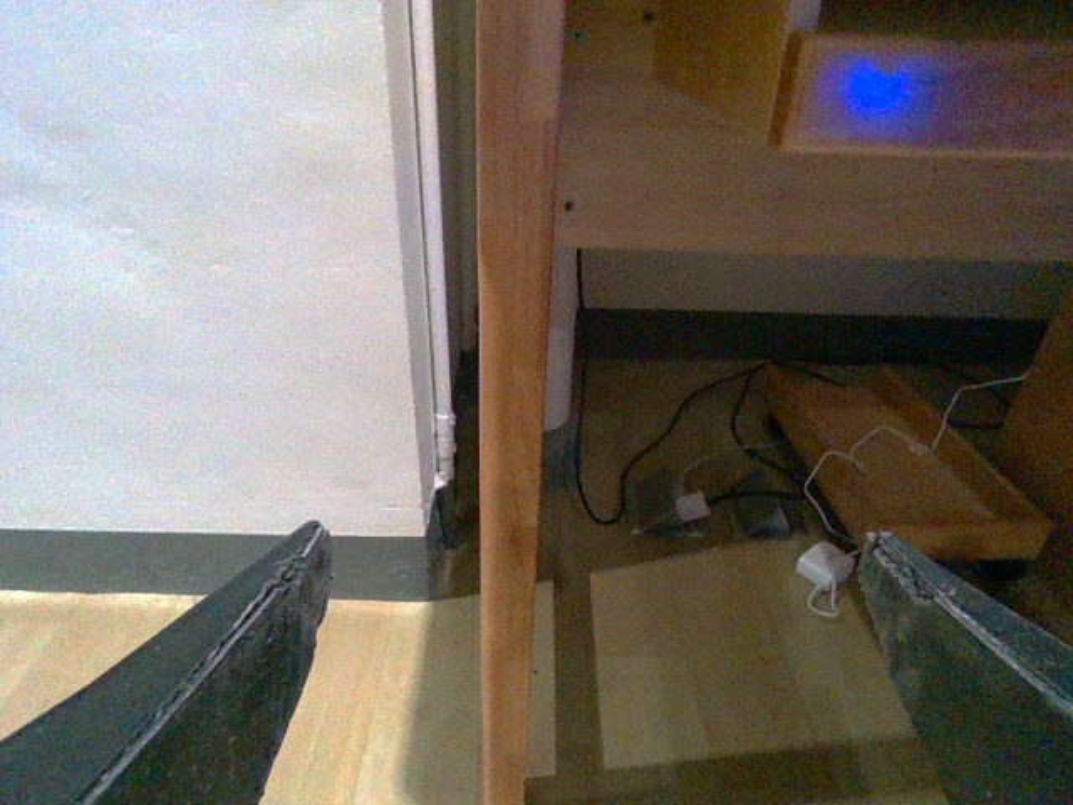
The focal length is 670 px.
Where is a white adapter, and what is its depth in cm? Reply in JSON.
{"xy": [825, 566], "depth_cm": 94.6}
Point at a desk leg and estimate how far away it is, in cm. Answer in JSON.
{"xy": [520, 32], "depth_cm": 26.7}
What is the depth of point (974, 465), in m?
0.928
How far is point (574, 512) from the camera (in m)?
1.082
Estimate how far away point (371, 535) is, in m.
0.864
